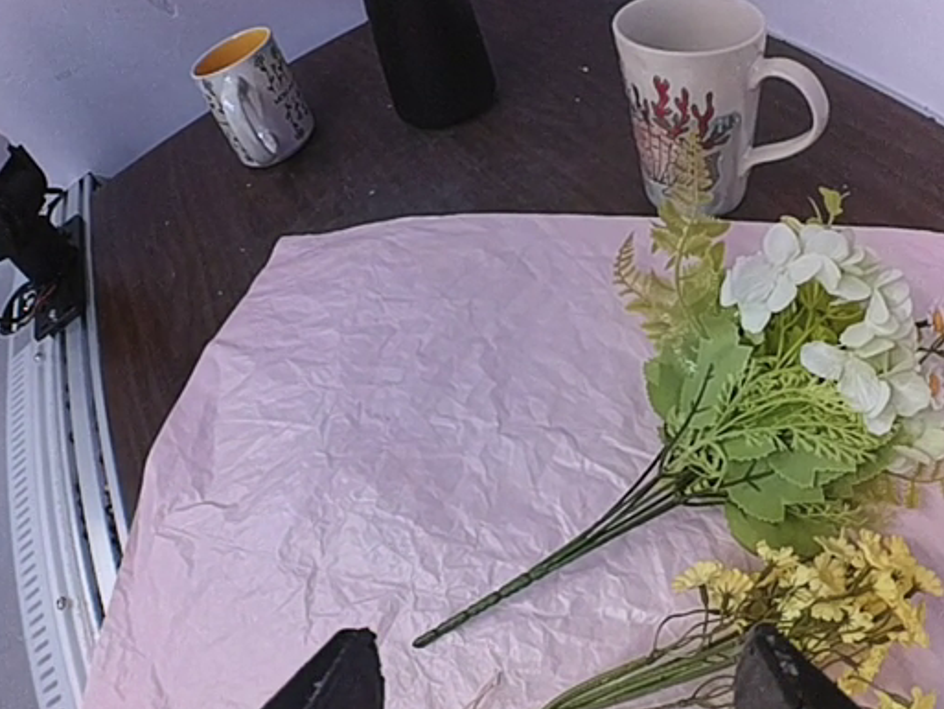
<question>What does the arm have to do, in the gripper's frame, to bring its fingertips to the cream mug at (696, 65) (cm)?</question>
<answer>8.1 cm right, then 9.2 cm up, then 28.5 cm forward</answer>
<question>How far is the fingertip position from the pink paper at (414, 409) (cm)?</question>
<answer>28.3 cm</answer>
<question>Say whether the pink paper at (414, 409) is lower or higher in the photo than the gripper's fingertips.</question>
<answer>higher</answer>
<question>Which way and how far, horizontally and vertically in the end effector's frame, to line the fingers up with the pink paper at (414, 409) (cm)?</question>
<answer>8.0 cm left, then 10.3 cm down</answer>
